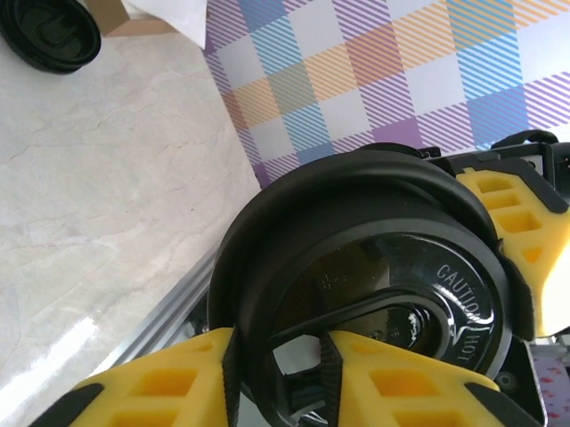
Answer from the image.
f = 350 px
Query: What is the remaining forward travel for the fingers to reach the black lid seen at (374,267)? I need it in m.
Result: 0.005m
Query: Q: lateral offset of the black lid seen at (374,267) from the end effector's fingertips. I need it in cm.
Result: Right 2.3cm
